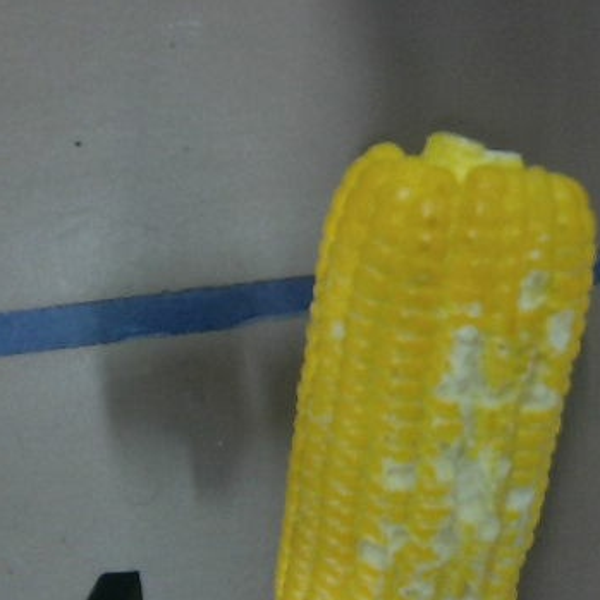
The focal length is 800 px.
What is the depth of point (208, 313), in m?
0.181
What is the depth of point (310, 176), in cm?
17.6
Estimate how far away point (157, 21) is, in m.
0.168
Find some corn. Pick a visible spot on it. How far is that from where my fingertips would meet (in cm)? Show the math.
Where the fingertips would meet: pixel (379, 588), depth ≈ 16.0 cm
Corn: pixel (459, 248), depth ≈ 13.3 cm
Forward = object depth − fingertip depth = 13.3 − 16.0 = -2.7 cm
Right of the fingertips ≈ 1.1 cm
Down from the fingertips ≈ -6.6 cm
Total distance = √(forward² + right² + down²) = √((-2.7)² + 1.1² + (-6.6)²) = 7.2 cm
